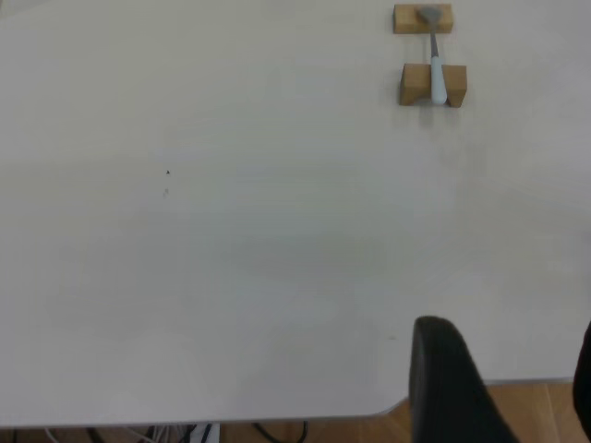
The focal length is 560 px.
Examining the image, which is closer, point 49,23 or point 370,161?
point 370,161

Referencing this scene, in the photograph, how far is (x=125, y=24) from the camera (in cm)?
64.7

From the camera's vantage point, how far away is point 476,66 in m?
0.600

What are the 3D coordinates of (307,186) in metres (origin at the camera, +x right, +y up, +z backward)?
(0.005, 0.040, -0.547)

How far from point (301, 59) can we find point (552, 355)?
383mm

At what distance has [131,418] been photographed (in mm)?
463

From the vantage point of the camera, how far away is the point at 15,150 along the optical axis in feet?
1.899

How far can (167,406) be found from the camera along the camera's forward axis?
0.465 metres

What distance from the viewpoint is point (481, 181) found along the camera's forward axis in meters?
0.541

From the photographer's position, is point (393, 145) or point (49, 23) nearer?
point (393, 145)

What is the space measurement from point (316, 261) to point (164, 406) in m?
0.177

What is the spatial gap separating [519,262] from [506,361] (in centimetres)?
9.0

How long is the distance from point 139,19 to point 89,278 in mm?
312

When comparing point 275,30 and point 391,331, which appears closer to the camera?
point 391,331

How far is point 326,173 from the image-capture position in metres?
0.552

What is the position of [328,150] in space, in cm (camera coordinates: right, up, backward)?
(2.6, 7.8, -56.4)

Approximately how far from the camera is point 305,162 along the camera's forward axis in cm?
55.8
